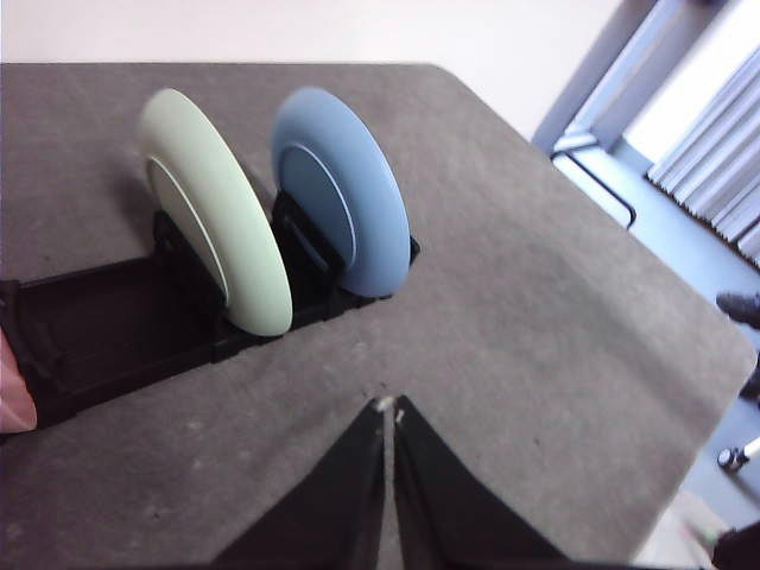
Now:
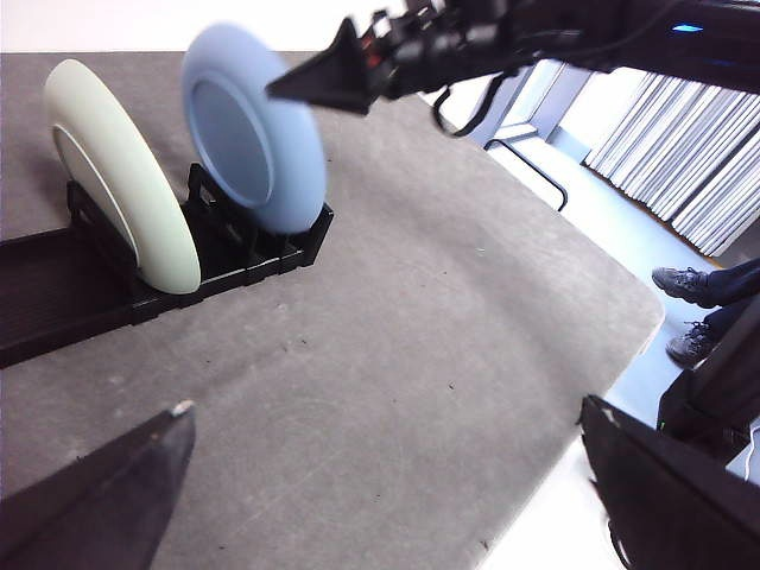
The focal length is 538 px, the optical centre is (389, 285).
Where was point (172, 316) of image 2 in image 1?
[252, 353]
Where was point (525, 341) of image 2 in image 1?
[612, 390]
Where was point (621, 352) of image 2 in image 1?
[714, 404]
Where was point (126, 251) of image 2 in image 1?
[215, 290]
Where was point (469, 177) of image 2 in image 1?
[547, 201]
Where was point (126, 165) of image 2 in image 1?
[228, 210]
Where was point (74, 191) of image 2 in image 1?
[161, 221]
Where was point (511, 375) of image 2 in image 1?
[599, 430]
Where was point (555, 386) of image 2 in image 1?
[646, 444]
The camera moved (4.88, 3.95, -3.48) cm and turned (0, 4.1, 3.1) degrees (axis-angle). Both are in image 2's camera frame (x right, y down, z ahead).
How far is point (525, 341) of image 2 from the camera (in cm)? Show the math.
In image 1: (612, 390)
Lens distortion: small
Corrected for the turn = (612, 390) rotated by (0, -4.1, -3.1) degrees = (573, 376)
Parallax in x = 573 - 525 = 48 px
Pixels from centre = 573 - 389 = 184 px
Depth = (focal length * move right - pixels from centre * move ahead) / parallax = (538 * 4.88 - 184 * (-3.48)) / 48 = (2625.44 - (-640.32)) / 48 = 3265.76 / 48 = 68.0 cm
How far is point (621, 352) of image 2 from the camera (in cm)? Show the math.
In image 1: (714, 404)
Lens distortion: small
Corrected for the turn = (714, 404) rotated by (0, -4.1, -3.1) degrees = (669, 383)
Parallax in x = 669 - 621 = 48 px
Pixels from centre = 669 - 389 = 280 px
Depth = (focal length * move right - pixels from centre * move ahead) / parallax = (538 * 4.88 - 280 * (-3.48)) / 48 = (2625.44 - (-974.4)) / 48 = 3599.84 / 48 = 75.0 cm
